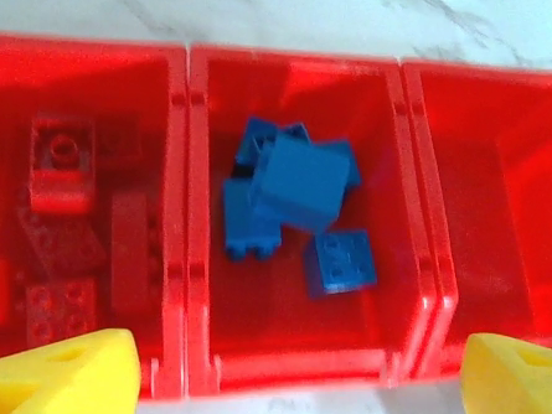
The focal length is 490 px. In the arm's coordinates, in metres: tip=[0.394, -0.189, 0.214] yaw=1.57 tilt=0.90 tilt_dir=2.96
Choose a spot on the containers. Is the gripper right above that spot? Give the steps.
Containers: at (189, 221)
Where the gripper would land: (228, 376)
Offset right in the image ≈ -0.026 m
Offset up in the image ≈ 0.067 m
Image right, in the arm's axes = (cos(yaw), sin(yaw)) = (cos(1.57), sin(1.57)) = (0.001, 1.000)
Image up, in the arm's axes = (-sin(yaw), cos(yaw)) = (-1.000, 0.001)
Move = offset right * image right + offset up * image up = -0.026 * (0.001, 1.000) + 0.067 * (-1.000, 0.001) = (-0.067, -0.026) m
Goal = tip + move = (0.394, -0.189) + (-0.067, -0.026) = (0.327, -0.215) m
Distance to move = sqrt((-0.067)^2 + (-0.026)^2) = 0.072 m
Lined up (within 0.02 m)? 0.072 >= 0.02, so no
